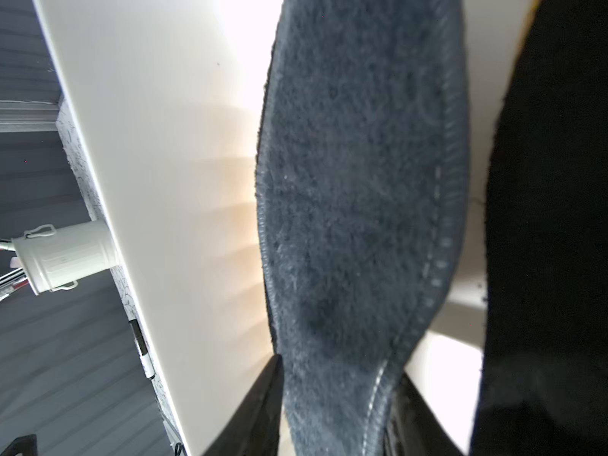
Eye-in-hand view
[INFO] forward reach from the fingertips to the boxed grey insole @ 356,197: 0.3 inches
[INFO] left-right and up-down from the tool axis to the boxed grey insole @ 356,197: right: 0.2 inches; up: 2.4 inches
